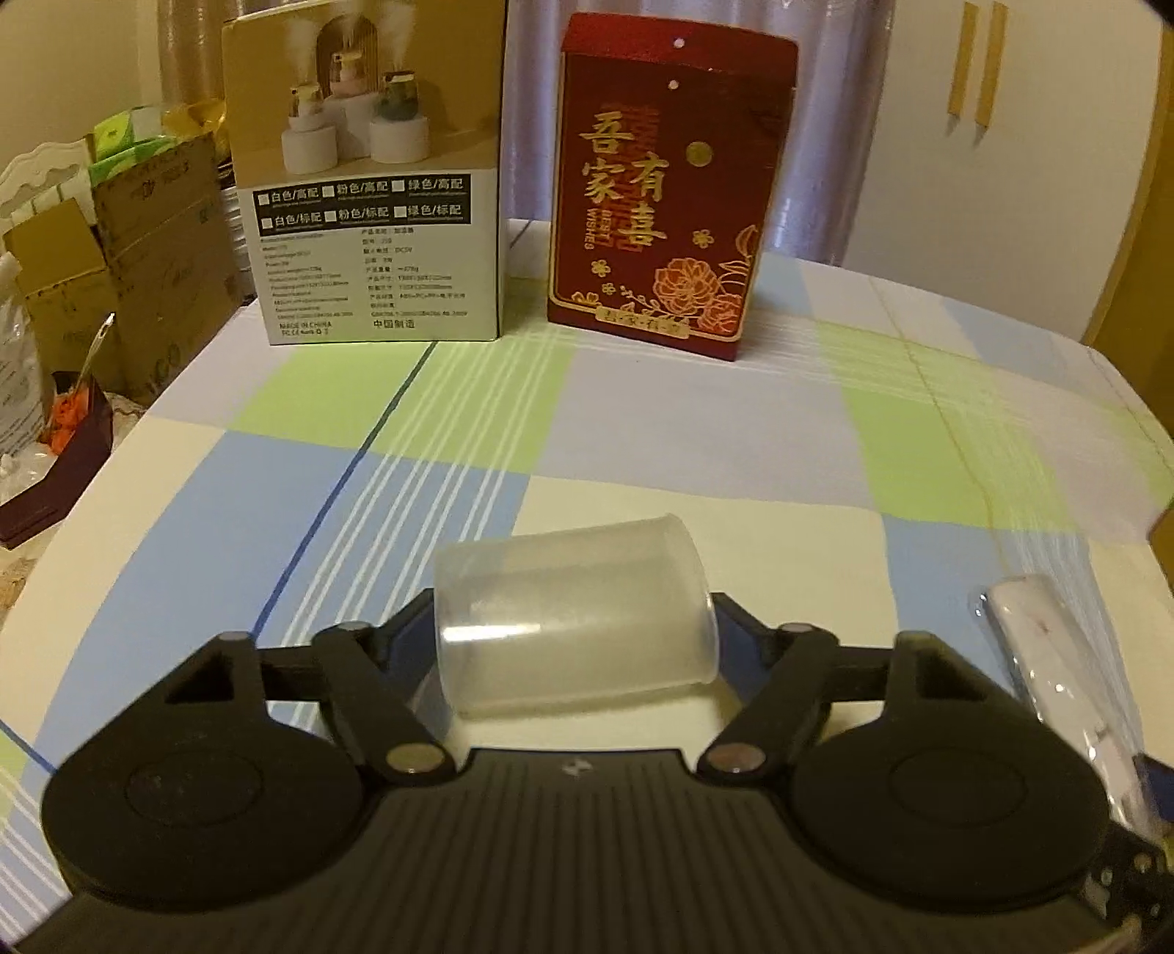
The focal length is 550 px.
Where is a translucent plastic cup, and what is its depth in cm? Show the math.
Pixel: (573, 624)
Opposite edges: (437, 638), (712, 601)
Size in pixels = sqrt((712 - 437)**2 + (638 - 601)**2) = 277 px
Real size ~ 6.8 cm
Distance = focal length * real size / size in pixels = 550 * 6.8 / 277 = 13.5 cm
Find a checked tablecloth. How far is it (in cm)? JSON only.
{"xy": [660, 439], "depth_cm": 22.9}
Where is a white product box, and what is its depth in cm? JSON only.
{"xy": [366, 183], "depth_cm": 20.9}
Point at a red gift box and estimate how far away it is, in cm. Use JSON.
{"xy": [660, 191], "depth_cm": 22.6}
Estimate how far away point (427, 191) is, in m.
0.21
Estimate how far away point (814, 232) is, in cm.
114.3
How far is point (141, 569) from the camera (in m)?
0.16
